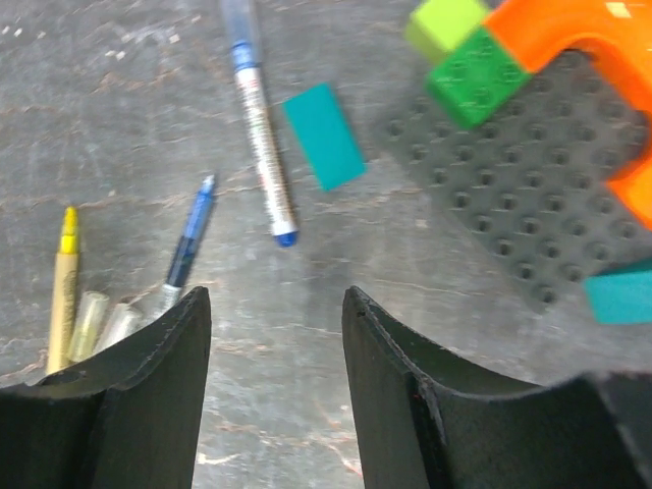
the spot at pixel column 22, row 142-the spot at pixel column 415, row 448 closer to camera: the spot at pixel column 415, row 448
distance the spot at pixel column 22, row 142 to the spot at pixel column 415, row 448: 26.1 centimeters
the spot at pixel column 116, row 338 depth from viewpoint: 23.3 centimeters
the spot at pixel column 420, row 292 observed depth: 23.9 centimeters
